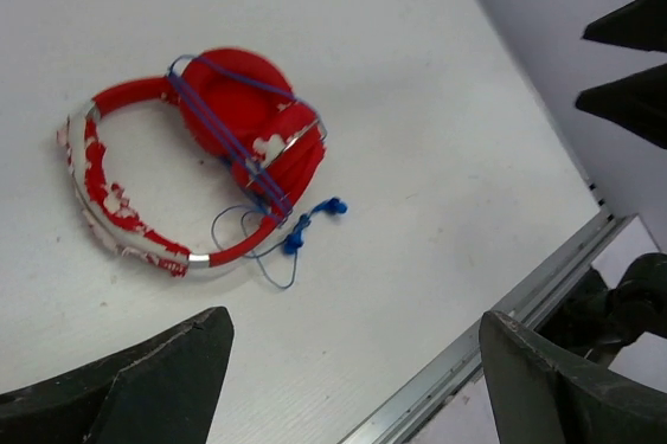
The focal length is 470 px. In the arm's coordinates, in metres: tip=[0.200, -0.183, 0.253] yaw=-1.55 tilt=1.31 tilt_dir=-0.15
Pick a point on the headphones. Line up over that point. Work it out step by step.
Headphones: pixel (241, 109)
Spot straight below the gripper: (188, 392)
Offset right in the picture ≈ -0.004 m
Offset up in the picture ≈ 0.211 m
Picture right, in the arm's axes = (cos(yaw), sin(yaw)) = (cos(-1.55), sin(-1.55)) = (0.021, -1.000)
Picture up, in the arm's axes = (-sin(yaw), cos(yaw)) = (1.000, 0.021)
Move = offset right * picture right + offset up * picture up = -0.004 * (0.021, -1.000) + 0.211 * (1.000, 0.021) = (0.211, 0.008) m
Target = tip + move = (0.200, -0.183) + (0.211, 0.008) = (0.411, -0.175) m
Distance to move = sqrt(0.211^2 + 0.008^2) = 0.211 m
Already lined up (within 0.02 m)? 0.211 >= 0.02, so no
